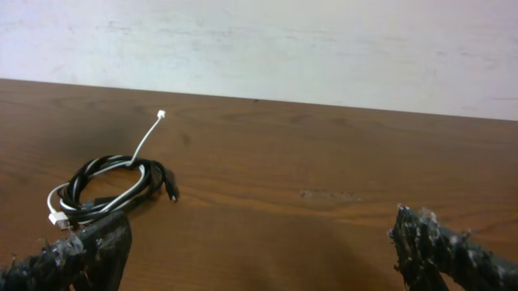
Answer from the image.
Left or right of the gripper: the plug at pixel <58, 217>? left
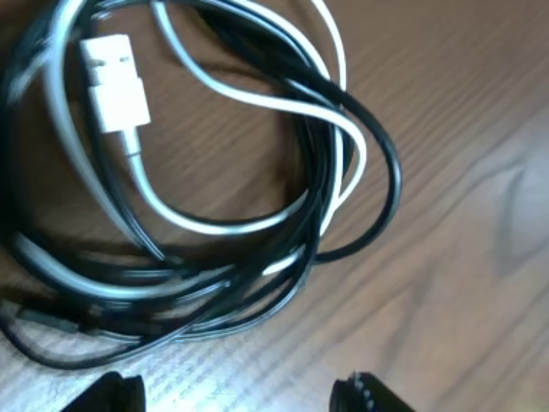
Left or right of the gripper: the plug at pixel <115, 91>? left
